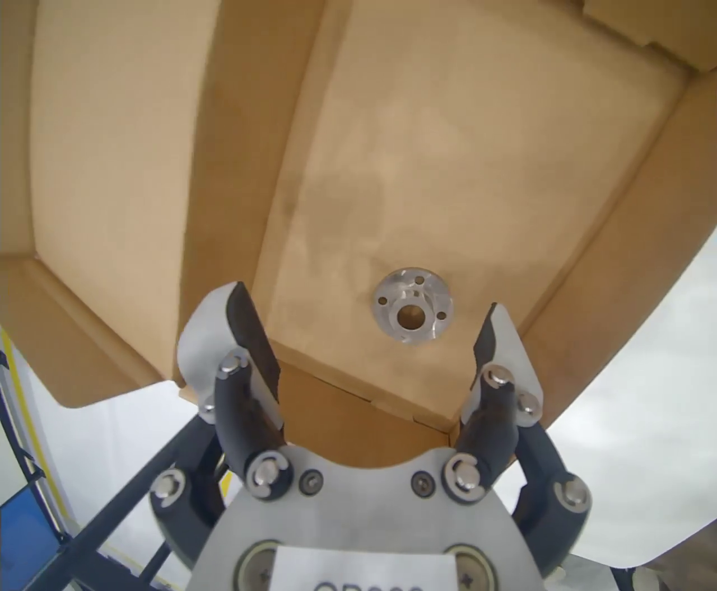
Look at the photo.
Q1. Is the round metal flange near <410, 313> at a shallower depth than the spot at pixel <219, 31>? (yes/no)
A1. no

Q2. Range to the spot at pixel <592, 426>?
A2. 20 cm

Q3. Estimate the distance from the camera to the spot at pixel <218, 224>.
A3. 15 cm

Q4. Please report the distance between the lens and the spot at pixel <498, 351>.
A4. 10 cm

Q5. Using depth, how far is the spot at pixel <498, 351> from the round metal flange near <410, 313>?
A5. 10 cm

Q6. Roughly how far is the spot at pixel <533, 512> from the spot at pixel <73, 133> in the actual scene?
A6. 28 cm

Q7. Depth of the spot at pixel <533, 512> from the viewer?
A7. 6 cm

